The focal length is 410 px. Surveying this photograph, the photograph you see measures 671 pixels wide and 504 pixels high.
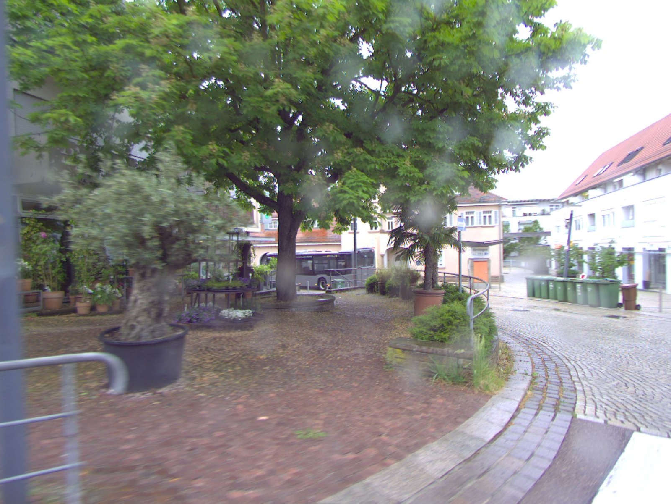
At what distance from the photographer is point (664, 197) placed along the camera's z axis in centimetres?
2658

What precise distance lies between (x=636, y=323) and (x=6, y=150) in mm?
14223

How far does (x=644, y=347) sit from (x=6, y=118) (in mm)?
9959

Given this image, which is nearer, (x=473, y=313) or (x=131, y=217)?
(x=131, y=217)

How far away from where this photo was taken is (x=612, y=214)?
34611mm

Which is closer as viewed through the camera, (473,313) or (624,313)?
(473,313)

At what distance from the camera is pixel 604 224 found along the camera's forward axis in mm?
36686

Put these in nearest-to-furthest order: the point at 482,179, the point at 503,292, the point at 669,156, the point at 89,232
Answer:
the point at 89,232 < the point at 482,179 < the point at 503,292 < the point at 669,156

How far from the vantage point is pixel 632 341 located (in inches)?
339

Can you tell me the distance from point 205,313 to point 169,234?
333cm

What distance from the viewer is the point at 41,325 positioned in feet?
21.0

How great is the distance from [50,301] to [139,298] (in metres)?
5.25

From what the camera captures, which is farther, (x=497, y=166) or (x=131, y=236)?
(x=497, y=166)

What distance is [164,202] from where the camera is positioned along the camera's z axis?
4.06 m

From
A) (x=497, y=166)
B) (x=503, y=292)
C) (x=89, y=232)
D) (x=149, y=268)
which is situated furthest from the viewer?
(x=503, y=292)

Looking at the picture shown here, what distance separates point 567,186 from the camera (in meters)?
53.1

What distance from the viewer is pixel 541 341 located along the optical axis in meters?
8.64

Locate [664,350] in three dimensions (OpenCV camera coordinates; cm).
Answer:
(615, 176, 777)

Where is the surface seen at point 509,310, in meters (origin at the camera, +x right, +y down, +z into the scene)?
(6.14, 1.98, 14.62)

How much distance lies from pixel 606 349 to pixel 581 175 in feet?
166

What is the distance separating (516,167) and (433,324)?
4309mm

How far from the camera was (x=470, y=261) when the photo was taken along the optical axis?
29128 millimetres

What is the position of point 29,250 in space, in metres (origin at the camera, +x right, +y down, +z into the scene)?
(-7.25, -0.04, 9.72)
